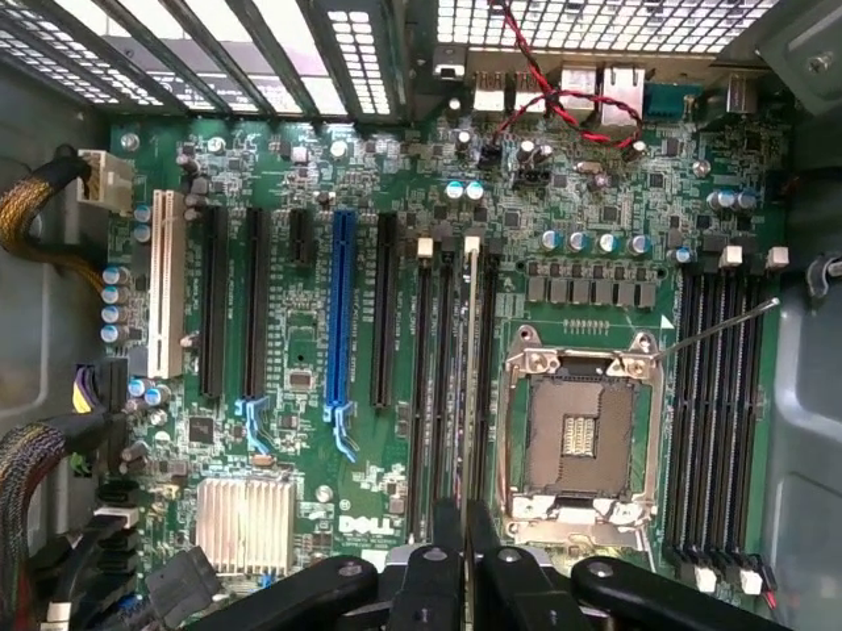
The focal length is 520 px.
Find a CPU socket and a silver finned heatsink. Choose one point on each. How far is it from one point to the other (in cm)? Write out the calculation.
CPU socket: at (579, 434), depth ~ 24.7 cm
Silver finned heatsink: at (246, 523), depth ~ 24.6 cm
Gap across the image ~ 16.5 cm
Depth gap = 24.7 - 24.6 = 0.1 cm
Total distance = sqrt(gap across the image**2 + depth gap**2) = sqrt(16.5**2 + 0.1**2) = 16.5 cm
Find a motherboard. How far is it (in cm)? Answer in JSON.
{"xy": [396, 158], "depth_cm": 24.5}
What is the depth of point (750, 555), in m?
0.24
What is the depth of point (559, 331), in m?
0.25
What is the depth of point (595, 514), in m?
0.24
